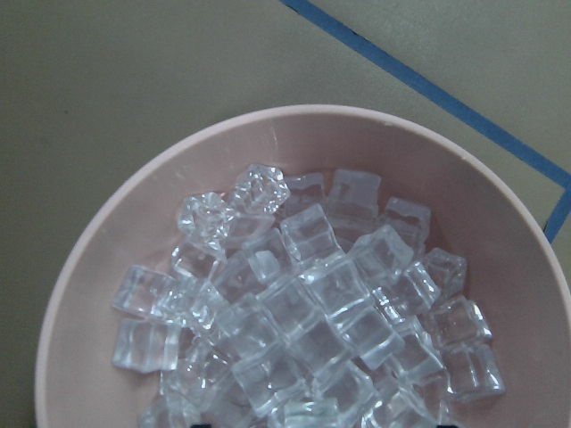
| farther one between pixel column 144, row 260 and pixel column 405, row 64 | pixel column 405, row 64 |
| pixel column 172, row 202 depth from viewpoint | 18 cm |
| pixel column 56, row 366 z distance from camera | 15 cm |
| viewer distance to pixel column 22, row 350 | 24 cm |
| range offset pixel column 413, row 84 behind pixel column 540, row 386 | 9 cm |
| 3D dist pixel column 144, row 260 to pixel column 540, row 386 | 18 cm |
